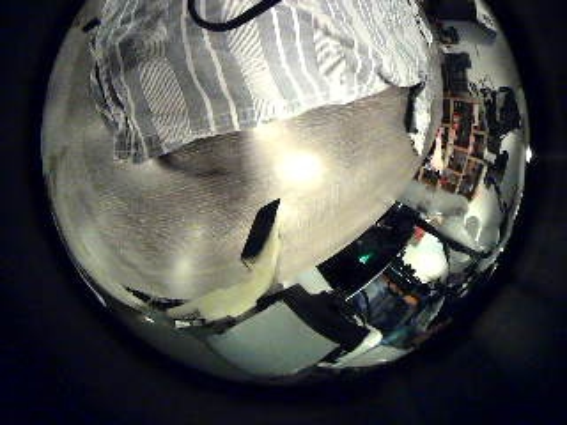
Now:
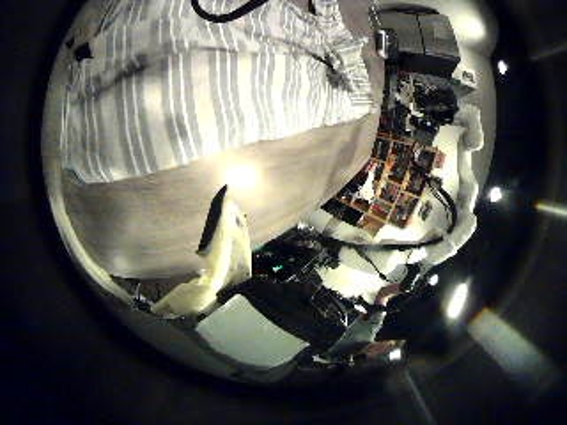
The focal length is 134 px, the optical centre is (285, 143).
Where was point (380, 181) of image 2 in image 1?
[446, 148]
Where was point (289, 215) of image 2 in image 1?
[397, 185]
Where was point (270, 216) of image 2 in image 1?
[382, 189]
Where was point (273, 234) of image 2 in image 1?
[379, 215]
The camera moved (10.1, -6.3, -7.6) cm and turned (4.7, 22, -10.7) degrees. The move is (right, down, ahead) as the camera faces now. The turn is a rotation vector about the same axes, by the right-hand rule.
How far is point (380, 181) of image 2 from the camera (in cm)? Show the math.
Match in image 1: (446, 148)
Lens distortion: too large to triangulate
Depth ≈ 198.1 cm
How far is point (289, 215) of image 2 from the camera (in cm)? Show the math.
Match in image 1: (397, 185)
Lens distortion: too large to triangulate
Depth ≈ 34.8 cm
